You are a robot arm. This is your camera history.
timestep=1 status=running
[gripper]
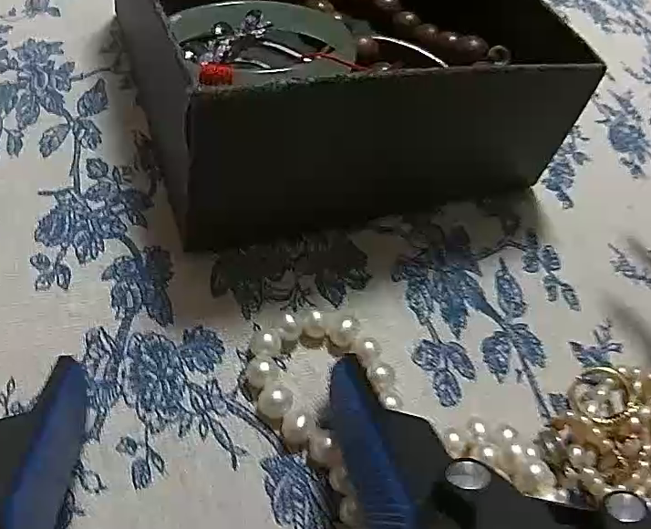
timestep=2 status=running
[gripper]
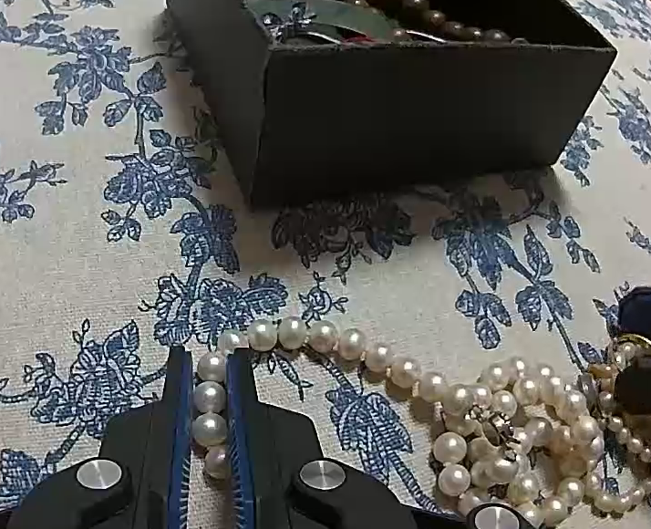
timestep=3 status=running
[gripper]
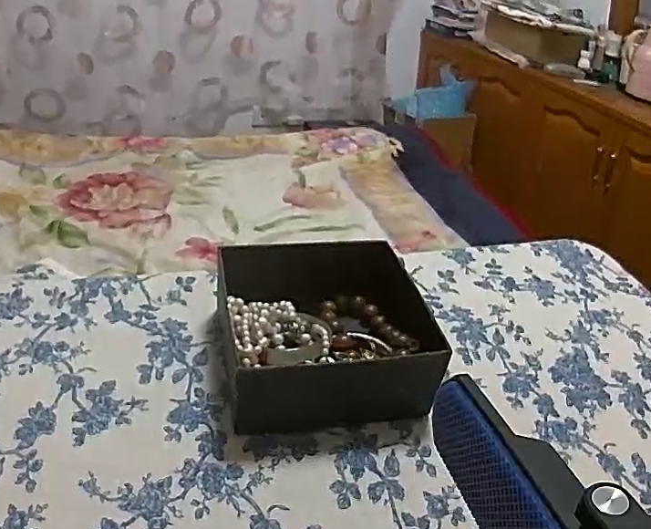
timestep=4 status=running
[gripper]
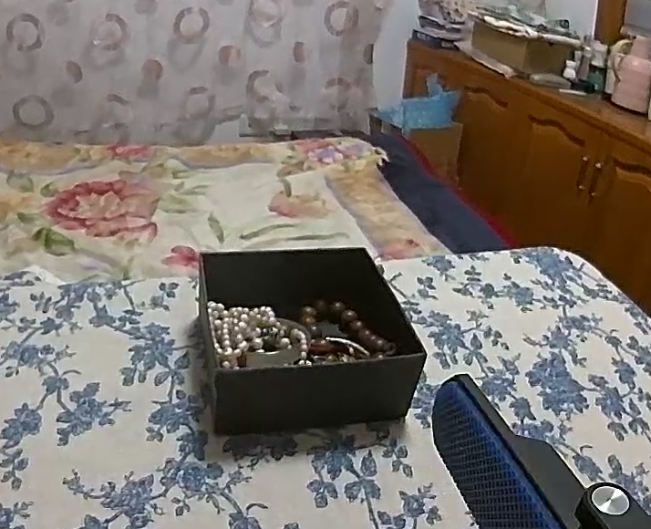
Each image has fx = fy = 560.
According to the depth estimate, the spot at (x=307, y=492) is 30.4 cm from the camera.
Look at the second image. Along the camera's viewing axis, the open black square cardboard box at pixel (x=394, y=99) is 14.4 cm out.
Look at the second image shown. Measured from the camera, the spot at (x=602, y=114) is 24.6 cm away.
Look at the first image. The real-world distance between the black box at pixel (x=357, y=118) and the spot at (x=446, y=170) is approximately 4.4 cm.
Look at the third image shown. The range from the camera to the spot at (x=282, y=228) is 113.8 cm.
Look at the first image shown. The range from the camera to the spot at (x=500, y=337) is 15.6 cm.
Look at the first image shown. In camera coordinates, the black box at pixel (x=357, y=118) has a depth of 12.5 cm.
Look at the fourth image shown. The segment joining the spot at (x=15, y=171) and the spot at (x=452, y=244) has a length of 106.3 cm.
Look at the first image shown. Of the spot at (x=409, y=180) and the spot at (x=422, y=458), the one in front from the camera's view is the spot at (x=422, y=458).
